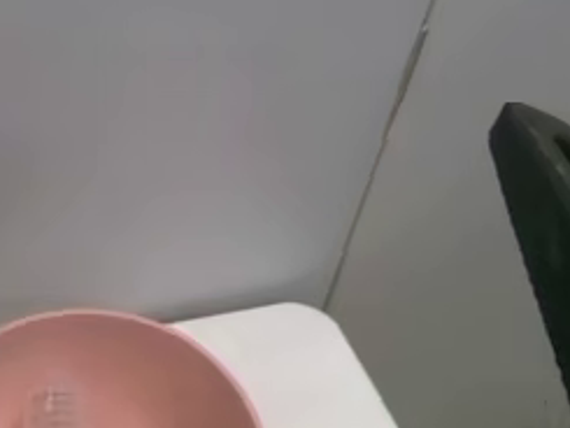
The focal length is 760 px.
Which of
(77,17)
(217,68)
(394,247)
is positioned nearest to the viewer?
(77,17)

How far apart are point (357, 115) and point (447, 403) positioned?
0.382 m

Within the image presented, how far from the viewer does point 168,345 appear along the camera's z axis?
1.120 feet

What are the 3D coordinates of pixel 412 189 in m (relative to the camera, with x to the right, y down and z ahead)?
(0.074, -0.015, 0.467)

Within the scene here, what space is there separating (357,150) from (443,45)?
0.071 meters

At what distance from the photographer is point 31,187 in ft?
1.115

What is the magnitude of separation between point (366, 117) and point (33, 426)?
226 mm

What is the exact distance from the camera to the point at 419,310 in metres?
0.569

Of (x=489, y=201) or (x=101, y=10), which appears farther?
(x=489, y=201)

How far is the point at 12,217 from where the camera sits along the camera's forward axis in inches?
13.66

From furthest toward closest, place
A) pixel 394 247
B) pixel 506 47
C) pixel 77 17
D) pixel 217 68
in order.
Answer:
pixel 394 247 → pixel 506 47 → pixel 217 68 → pixel 77 17

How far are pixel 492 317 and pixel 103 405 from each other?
36.6 centimetres

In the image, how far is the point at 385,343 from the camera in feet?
1.903

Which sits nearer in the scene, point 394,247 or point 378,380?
point 394,247

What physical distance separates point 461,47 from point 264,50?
115 millimetres

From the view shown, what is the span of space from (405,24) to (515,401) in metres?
0.494

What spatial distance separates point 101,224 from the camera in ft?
1.228

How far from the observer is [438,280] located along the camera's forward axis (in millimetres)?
552

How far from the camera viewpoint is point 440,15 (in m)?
0.379

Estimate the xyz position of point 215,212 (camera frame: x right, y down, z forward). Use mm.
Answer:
(-38, -1, 406)

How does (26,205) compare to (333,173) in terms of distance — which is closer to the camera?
(26,205)

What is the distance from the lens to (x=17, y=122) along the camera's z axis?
311 mm

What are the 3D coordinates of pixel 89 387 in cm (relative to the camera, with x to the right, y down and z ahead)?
(-9.1, 8.0, 34.8)
